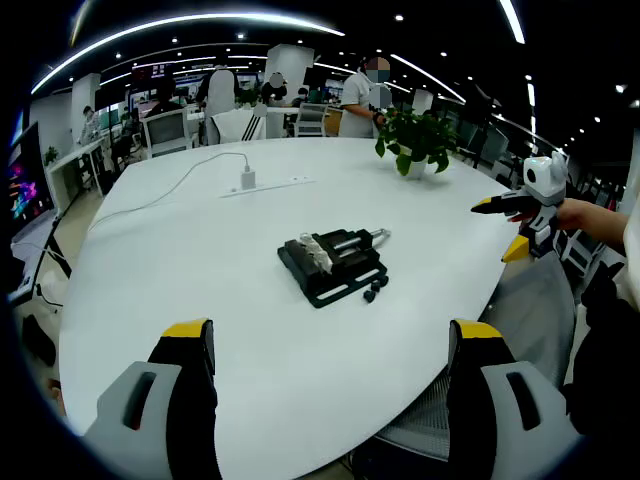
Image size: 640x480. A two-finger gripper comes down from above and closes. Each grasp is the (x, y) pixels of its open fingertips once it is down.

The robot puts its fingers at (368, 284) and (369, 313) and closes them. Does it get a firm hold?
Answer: No

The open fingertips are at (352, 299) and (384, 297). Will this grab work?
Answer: Yes

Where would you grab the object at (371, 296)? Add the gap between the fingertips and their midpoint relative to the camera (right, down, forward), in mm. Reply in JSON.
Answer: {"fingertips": [[349, 296], [386, 299]], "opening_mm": 58, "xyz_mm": [63, 98, 303]}

